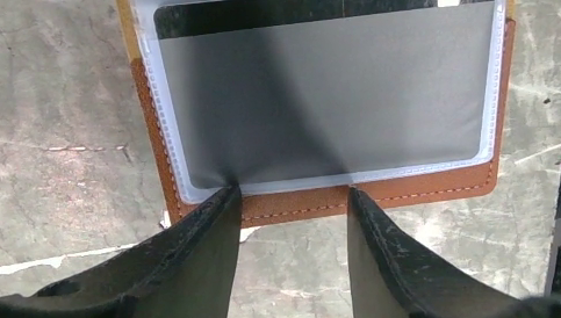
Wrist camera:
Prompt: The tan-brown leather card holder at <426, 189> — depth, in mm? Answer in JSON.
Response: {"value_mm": 154}

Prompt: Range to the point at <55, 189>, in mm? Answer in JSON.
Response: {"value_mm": 150}

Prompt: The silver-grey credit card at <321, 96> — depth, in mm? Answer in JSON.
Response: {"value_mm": 133}

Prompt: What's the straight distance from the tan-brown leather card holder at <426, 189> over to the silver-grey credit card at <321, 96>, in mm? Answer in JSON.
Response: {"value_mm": 48}

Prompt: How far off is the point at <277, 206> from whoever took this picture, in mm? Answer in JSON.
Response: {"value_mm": 153}

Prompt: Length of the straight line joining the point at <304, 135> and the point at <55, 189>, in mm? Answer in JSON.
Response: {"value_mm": 74}

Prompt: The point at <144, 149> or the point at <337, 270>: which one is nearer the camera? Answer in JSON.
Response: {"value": "point at <144, 149>"}

